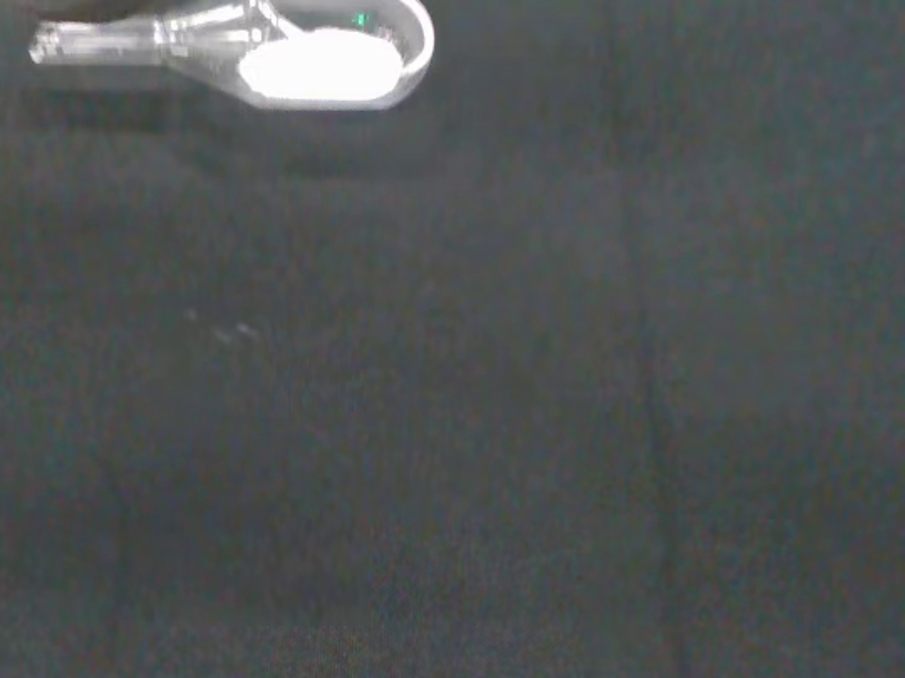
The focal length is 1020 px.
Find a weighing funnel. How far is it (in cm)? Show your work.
Position in the image: (287, 44)
Edge pixels: (32, 38), (433, 38)
Apparent span = 433 - 32 = 401 px
Actual span ≈ 11.4 cm
Distance from the camera = focal length * actual span / apparent span = 1020 * 11.4 / 401 = 29.0 cm
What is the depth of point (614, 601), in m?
0.22
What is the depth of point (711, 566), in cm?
22.7
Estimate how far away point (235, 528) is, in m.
0.23
